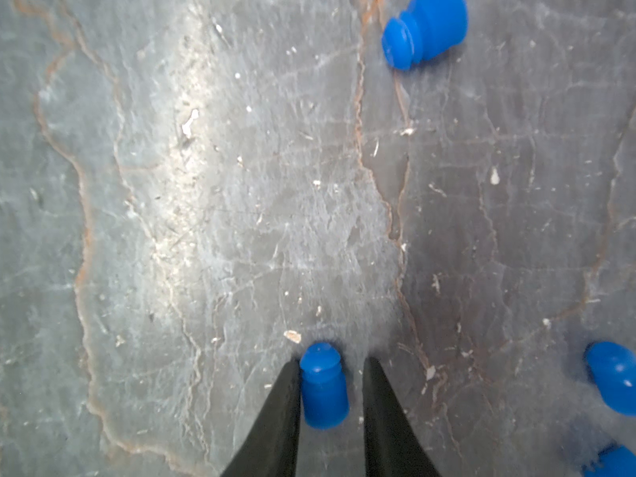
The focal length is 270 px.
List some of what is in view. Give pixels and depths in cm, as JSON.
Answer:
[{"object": "desk", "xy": [240, 207], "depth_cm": 9.0}]

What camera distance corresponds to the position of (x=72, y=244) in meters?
0.091

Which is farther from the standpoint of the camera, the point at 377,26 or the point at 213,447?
the point at 213,447

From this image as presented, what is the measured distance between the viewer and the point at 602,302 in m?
0.100

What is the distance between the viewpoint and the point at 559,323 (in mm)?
101

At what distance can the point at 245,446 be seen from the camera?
6.6 centimetres

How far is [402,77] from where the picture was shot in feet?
0.278

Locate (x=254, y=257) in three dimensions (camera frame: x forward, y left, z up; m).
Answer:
(0.093, 0.022, -0.006)

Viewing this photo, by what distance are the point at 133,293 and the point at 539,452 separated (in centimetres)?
17.0

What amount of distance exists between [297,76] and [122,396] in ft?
0.394

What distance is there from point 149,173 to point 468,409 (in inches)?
5.61

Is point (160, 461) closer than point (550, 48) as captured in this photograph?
No

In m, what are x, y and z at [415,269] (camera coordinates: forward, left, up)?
(0.096, -0.035, -0.010)

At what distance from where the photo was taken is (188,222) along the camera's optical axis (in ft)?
0.297

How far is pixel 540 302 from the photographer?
0.099 meters

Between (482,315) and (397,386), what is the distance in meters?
0.041

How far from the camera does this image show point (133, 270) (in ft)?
0.303
